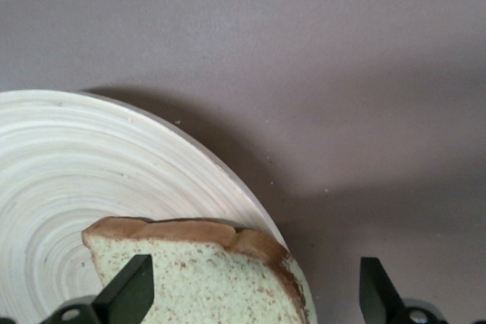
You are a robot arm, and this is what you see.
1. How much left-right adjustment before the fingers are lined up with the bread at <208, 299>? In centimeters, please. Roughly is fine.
left by 3 centimeters
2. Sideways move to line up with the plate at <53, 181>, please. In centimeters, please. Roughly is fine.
left by 14 centimeters
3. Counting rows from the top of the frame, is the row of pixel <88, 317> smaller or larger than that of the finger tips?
larger
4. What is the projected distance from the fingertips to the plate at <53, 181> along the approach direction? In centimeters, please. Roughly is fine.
7 centimeters
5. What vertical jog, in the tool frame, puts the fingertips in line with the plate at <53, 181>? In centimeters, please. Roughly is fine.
up by 2 centimeters
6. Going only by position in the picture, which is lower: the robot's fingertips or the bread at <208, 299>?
the bread at <208, 299>
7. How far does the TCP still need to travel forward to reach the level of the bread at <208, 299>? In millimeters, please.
29 millimeters
